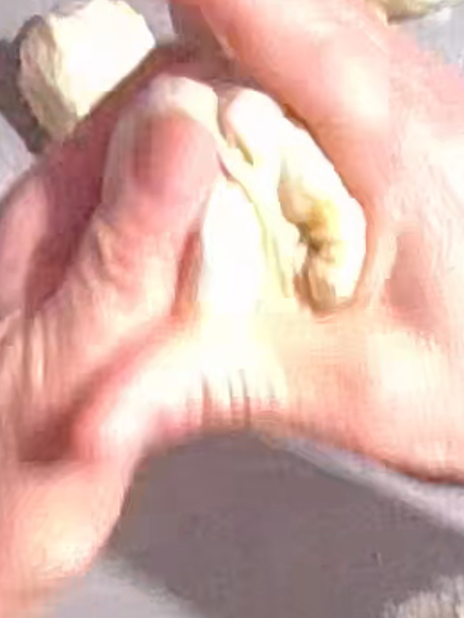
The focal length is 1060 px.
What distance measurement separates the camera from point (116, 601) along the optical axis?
15.34 inches

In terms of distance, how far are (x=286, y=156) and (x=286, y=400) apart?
42mm

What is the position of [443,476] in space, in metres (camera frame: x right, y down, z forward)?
(0.039, 0.031, 0.197)

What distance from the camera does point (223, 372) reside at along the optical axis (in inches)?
7.22

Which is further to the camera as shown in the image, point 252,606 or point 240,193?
point 252,606

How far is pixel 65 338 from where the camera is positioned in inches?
7.29

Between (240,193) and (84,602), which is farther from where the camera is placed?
(84,602)

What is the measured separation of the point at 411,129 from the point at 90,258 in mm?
60

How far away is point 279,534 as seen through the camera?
39.3 cm

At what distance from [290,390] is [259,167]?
39 mm

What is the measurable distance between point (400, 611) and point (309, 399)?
22.5 centimetres

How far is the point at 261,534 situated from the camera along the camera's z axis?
39.4 cm

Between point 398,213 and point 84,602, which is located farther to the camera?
point 84,602

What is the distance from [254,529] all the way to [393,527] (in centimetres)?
5.1

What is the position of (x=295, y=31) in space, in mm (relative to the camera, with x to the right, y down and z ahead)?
(11, -47, 176)

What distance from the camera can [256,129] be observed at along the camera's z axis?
18.1 centimetres

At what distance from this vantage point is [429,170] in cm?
18.0

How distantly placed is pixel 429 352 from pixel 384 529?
215mm

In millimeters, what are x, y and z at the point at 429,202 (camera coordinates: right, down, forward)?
(34, -18, 180)

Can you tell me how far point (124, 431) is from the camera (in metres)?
0.179

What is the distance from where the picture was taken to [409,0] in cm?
39.2
